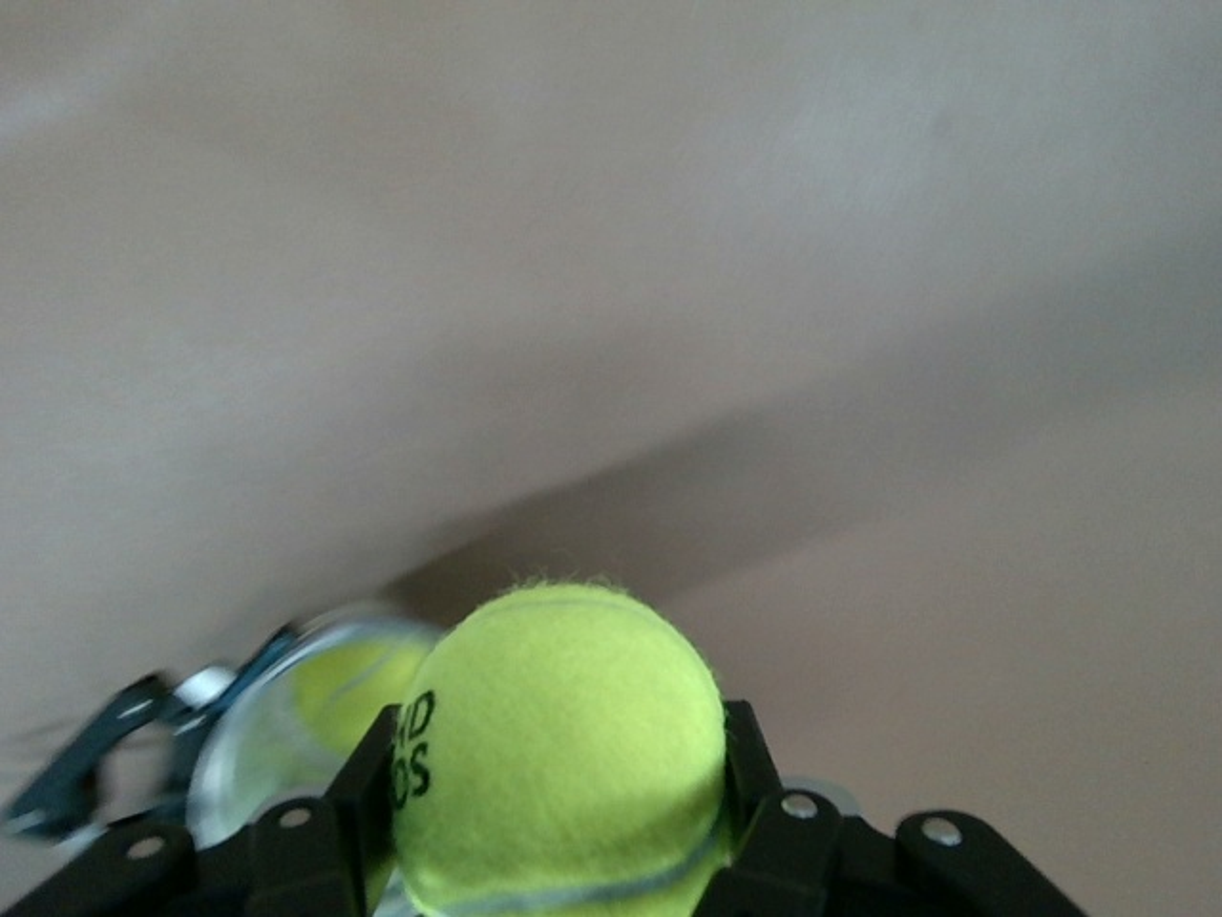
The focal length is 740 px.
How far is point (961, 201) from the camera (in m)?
0.343
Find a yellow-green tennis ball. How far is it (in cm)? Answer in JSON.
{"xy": [562, 734], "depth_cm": 12.0}
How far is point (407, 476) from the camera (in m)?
0.389
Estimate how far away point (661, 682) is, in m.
0.130
